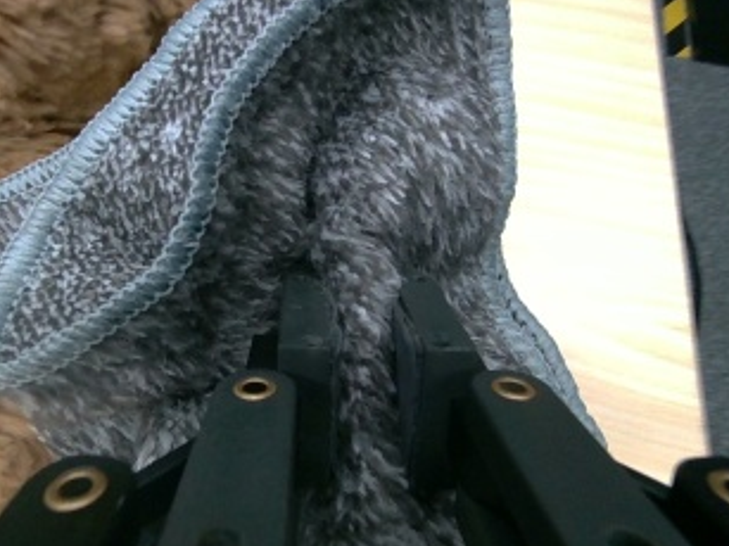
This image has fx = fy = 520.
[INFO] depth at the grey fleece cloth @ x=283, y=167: 0.094 m.
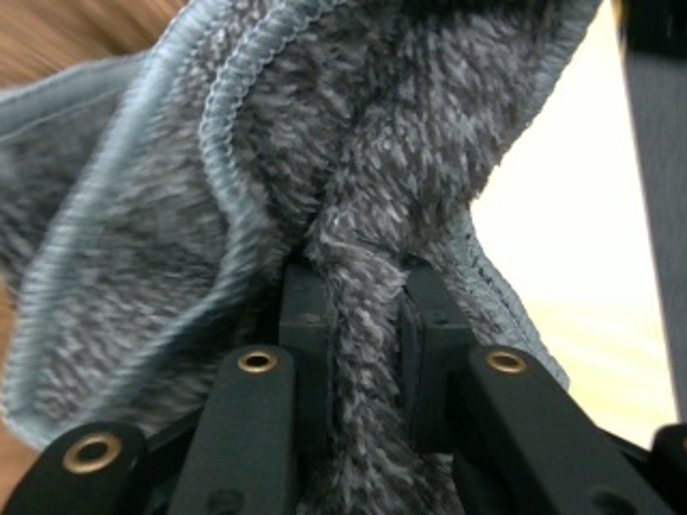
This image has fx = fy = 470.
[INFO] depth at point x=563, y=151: 0.216 m.
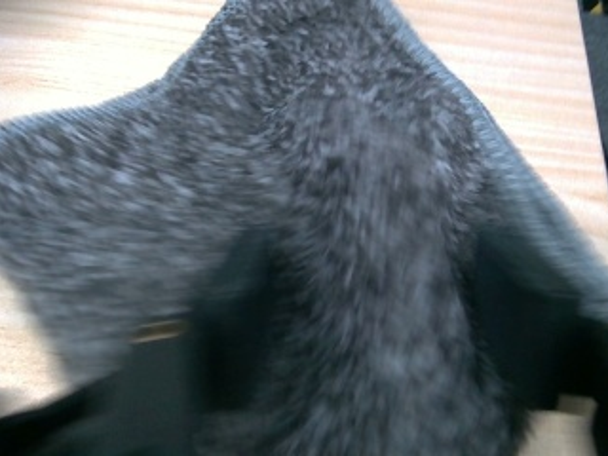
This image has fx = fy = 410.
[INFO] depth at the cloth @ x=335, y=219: 0.099 m.
